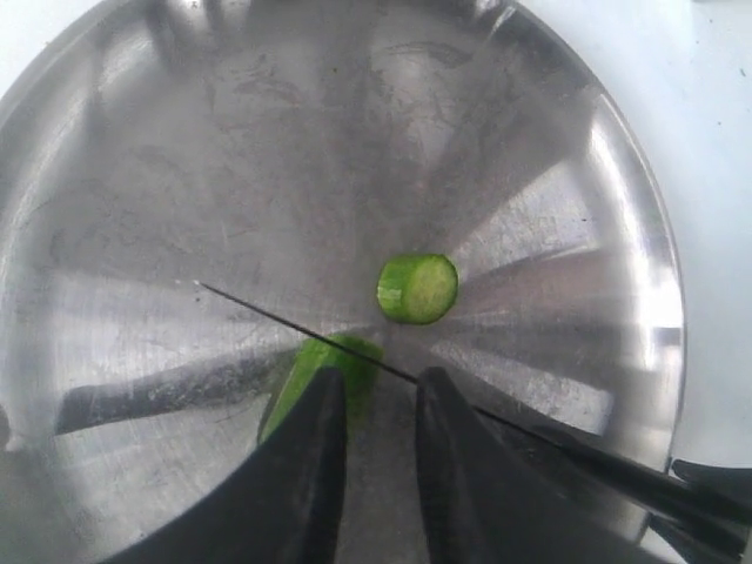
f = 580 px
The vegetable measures 0.03 m across.
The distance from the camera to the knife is 0.17 m.
